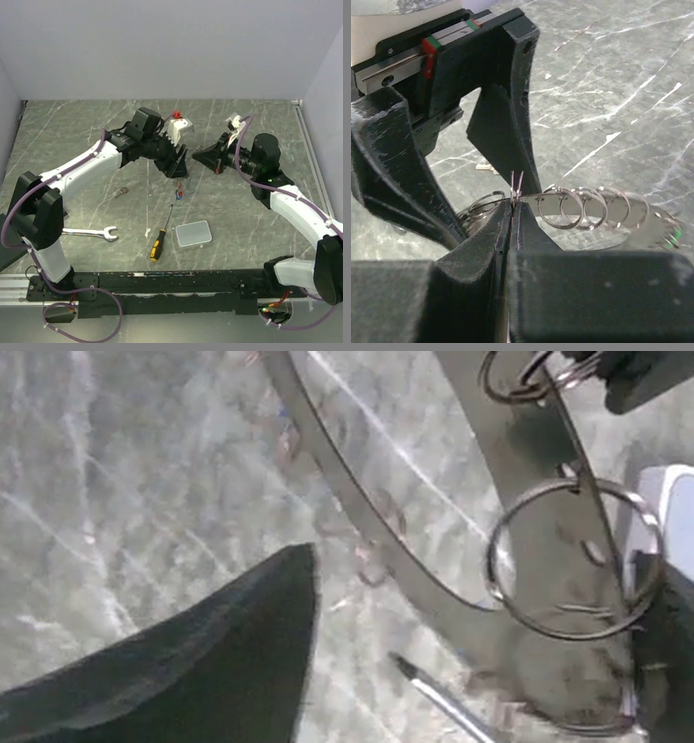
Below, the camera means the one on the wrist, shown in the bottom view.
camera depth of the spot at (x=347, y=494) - 30.9 cm
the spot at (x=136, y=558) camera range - 30.0 cm
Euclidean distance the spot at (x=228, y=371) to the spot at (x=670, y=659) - 23.7 cm
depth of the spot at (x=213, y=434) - 30.2 cm
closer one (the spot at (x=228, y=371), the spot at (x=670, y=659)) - the spot at (x=670, y=659)
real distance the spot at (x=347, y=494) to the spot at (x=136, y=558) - 7.4 cm
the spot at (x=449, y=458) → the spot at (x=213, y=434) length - 8.5 cm
